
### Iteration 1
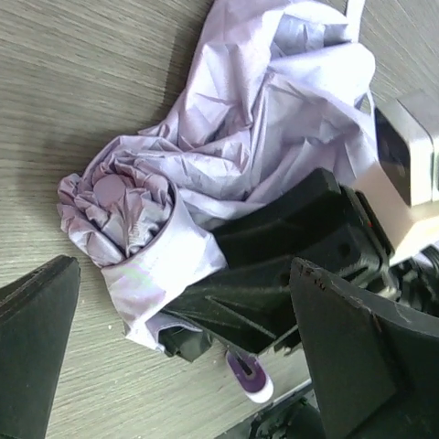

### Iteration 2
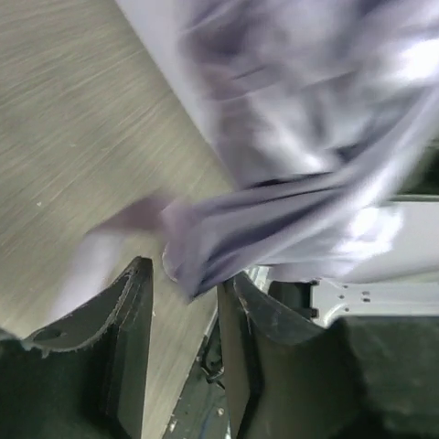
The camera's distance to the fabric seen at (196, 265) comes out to 12.7 cm.
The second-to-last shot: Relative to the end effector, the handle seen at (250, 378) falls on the right.
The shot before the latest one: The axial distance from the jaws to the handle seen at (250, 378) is 2.0 cm.
